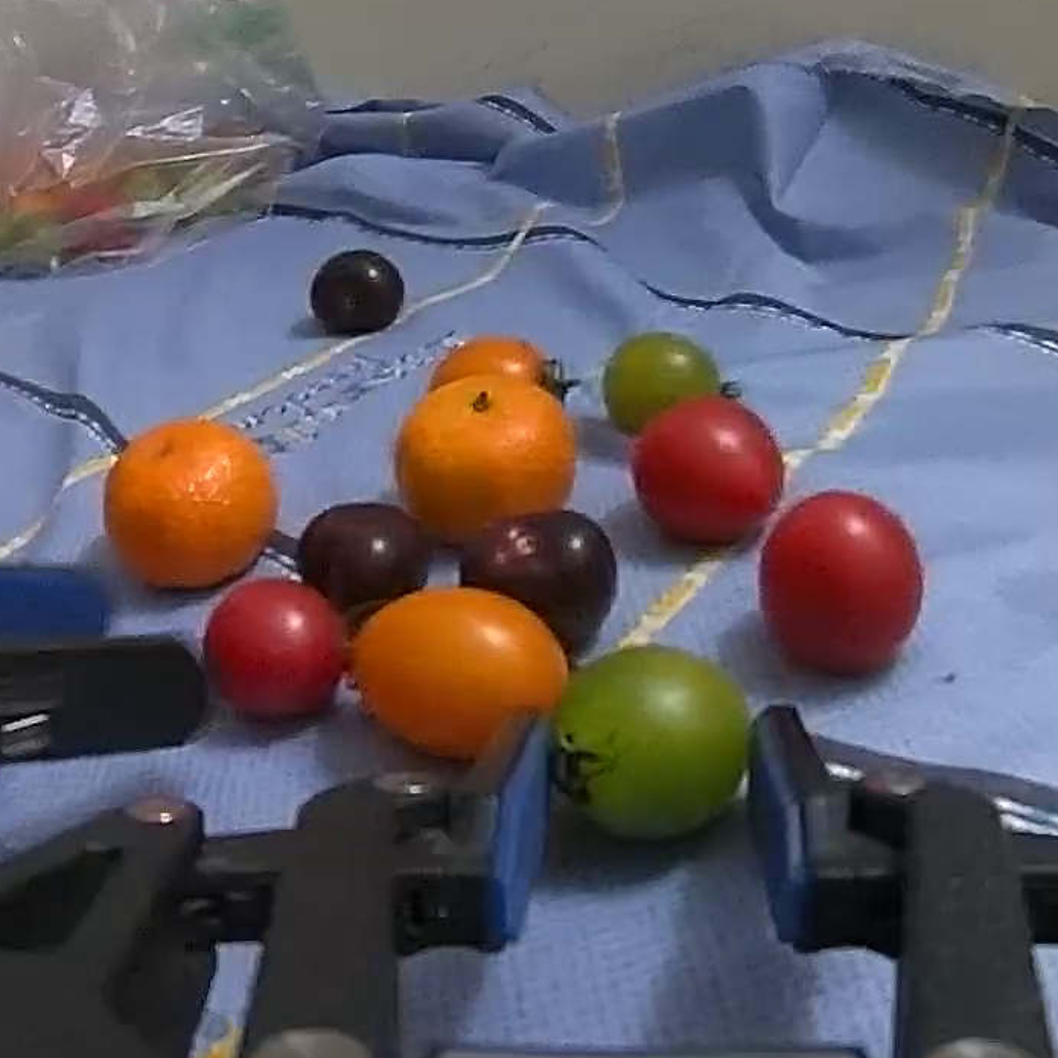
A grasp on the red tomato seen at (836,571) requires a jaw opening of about 2.7 centimetres.
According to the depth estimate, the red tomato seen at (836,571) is 18.4 centimetres from the camera.
